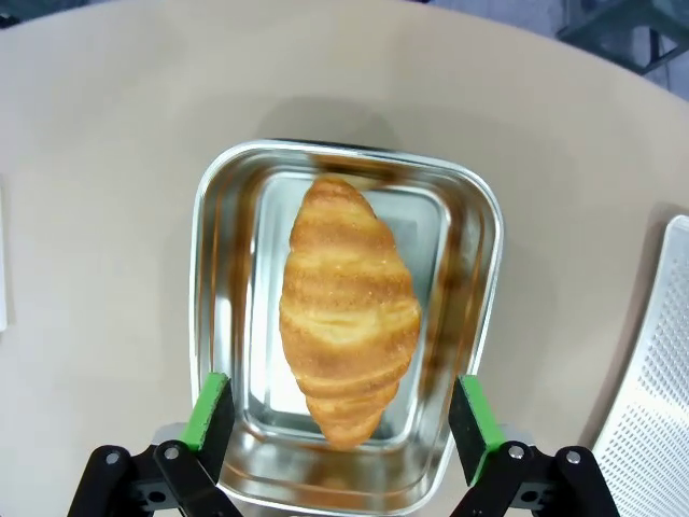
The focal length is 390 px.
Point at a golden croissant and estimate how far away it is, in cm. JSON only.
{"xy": [348, 307], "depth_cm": 16.7}
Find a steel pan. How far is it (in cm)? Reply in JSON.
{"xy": [205, 323], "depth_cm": 17.3}
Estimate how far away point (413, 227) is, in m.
0.20
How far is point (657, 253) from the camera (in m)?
0.20
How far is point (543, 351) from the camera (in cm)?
21.8
